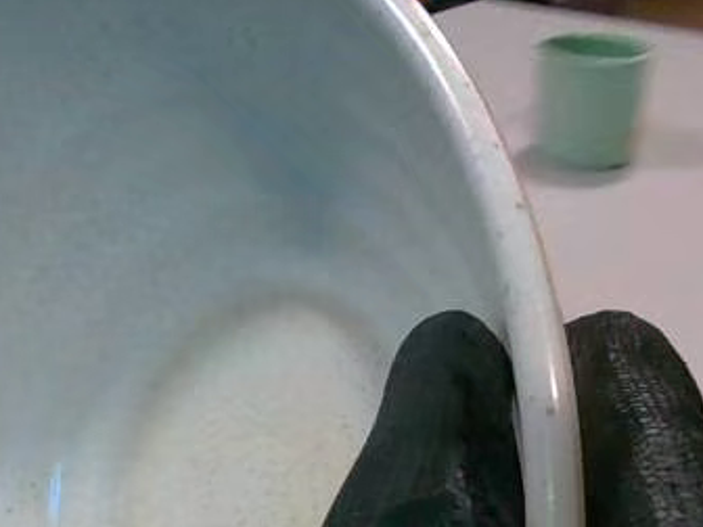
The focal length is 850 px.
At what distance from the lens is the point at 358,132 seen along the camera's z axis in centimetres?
10.9

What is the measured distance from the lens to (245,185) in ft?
0.445

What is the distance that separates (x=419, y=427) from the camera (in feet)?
0.220

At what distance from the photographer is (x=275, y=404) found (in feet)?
0.439

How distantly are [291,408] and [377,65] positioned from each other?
5.9 centimetres

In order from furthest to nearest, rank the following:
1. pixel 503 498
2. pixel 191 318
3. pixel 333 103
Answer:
pixel 191 318 > pixel 333 103 > pixel 503 498

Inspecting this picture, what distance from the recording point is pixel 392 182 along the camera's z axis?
108 millimetres

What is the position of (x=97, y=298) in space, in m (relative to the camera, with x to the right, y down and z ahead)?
(-0.043, 0.006, 0.155)

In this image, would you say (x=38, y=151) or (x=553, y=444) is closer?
(x=553, y=444)

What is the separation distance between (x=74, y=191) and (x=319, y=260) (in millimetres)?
50

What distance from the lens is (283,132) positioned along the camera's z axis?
12.3cm

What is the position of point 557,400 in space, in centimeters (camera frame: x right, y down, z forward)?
(1.7, 1.1, 6.8)

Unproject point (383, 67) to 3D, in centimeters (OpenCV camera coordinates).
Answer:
(0.4, -2.1, 9.2)

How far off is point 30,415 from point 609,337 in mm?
118

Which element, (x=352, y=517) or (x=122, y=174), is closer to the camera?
(x=352, y=517)

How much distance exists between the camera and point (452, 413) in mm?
68

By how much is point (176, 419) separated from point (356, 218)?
51 mm

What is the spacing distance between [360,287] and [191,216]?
0.037m

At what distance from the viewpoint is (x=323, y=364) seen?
0.129 m

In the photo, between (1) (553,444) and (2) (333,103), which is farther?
(2) (333,103)

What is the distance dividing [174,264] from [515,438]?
0.091 meters

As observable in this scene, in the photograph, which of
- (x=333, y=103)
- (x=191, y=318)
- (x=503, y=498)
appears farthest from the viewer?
(x=191, y=318)

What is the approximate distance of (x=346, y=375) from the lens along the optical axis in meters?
0.125
